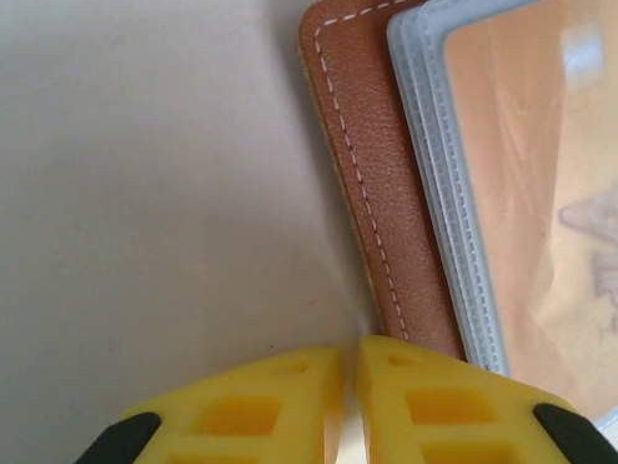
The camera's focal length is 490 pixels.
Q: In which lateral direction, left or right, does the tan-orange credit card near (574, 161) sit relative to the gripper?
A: Looks like right.
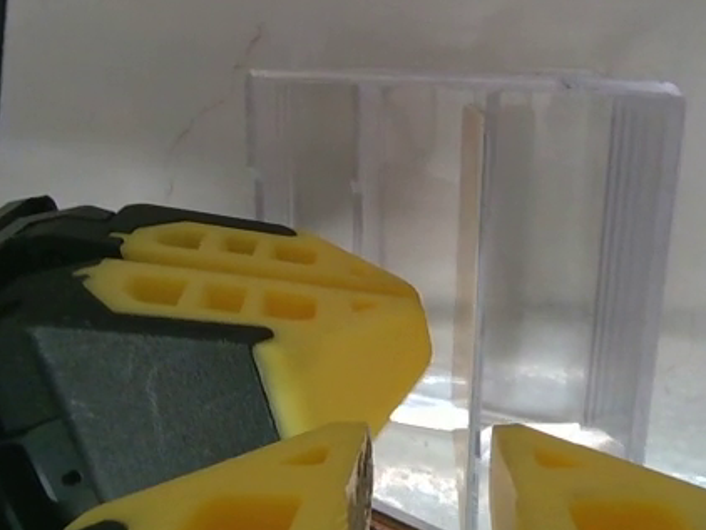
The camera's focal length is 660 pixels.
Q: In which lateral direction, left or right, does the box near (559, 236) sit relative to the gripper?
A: Looks like right.
